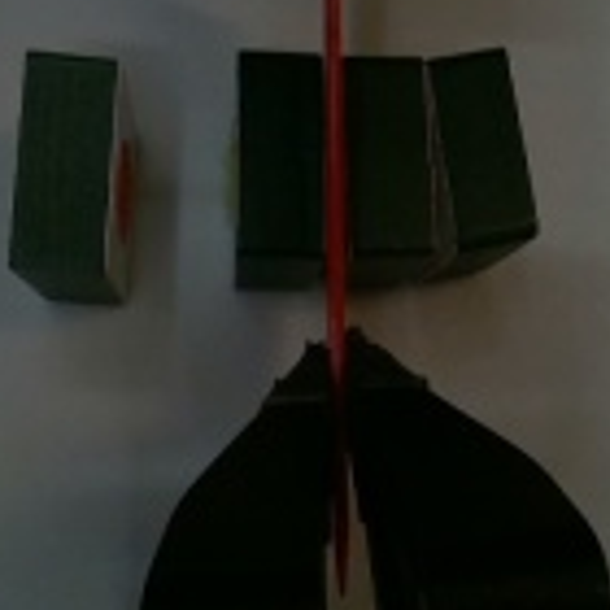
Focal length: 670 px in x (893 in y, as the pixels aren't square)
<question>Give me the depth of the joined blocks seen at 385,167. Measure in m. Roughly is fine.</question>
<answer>I'd say 0.13 meters.</answer>
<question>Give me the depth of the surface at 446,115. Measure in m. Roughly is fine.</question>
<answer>I'd say 0.14 meters.</answer>
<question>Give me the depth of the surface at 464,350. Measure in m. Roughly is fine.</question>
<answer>I'd say 0.17 meters.</answer>
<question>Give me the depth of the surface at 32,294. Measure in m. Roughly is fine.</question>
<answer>I'd say 0.16 meters.</answer>
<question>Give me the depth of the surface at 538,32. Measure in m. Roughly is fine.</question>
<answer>I'd say 0.18 meters.</answer>
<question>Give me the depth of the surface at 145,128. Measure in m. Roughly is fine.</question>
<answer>I'd say 0.16 meters.</answer>
